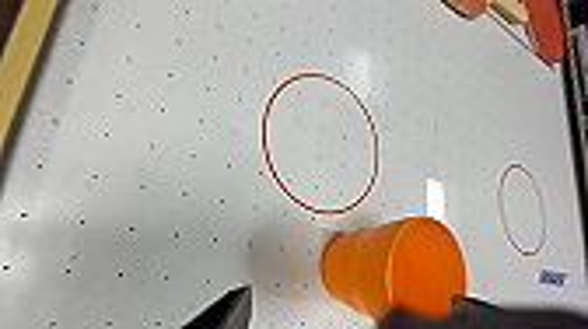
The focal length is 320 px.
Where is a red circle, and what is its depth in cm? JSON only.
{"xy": [306, 75], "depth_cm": 27.7}
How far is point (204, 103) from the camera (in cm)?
22.3
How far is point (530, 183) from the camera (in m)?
0.456
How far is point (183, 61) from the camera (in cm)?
22.1
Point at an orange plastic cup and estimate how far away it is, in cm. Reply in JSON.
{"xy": [383, 271], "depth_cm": 18.3}
